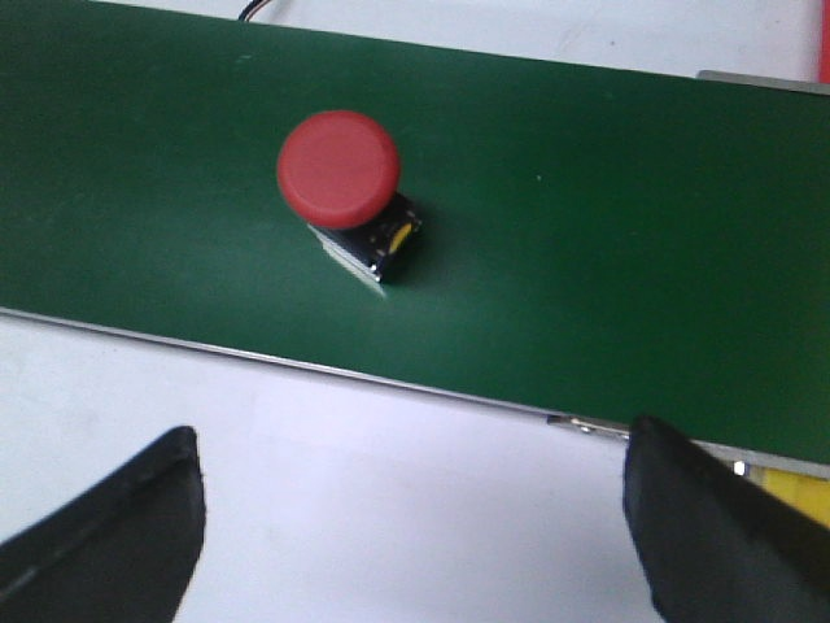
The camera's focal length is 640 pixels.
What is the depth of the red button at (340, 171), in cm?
20.4
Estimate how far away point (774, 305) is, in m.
0.254
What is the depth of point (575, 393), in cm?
25.1
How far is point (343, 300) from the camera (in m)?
0.265
